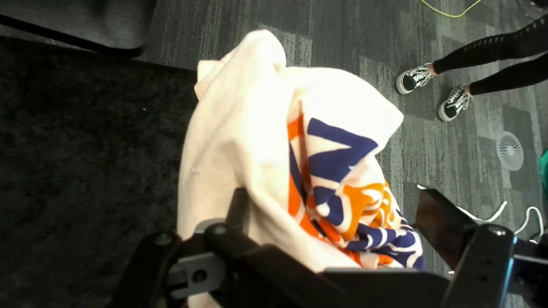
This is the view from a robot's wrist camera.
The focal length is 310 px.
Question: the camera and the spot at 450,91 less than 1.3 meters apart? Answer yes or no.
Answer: no

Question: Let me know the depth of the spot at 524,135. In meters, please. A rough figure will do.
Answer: 1.8 meters

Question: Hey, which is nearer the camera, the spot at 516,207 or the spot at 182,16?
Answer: the spot at 182,16

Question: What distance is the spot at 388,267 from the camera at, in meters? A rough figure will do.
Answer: 0.2 meters

